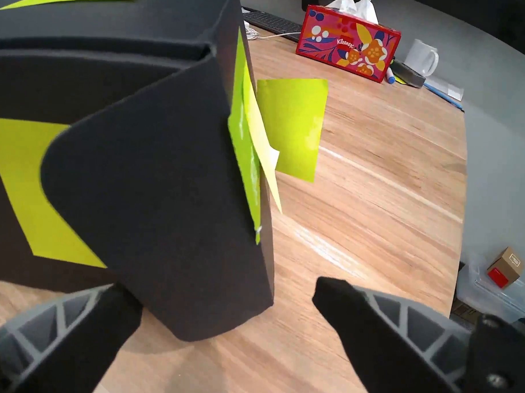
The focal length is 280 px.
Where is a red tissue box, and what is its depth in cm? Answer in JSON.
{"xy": [349, 43], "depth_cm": 61.1}
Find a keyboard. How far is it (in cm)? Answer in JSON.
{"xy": [277, 25], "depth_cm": 87.3}
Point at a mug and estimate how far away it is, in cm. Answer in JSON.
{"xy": [423, 57], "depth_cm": 73.9}
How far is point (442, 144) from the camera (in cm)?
44.5
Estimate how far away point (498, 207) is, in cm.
93.3
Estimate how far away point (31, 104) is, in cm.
7.5
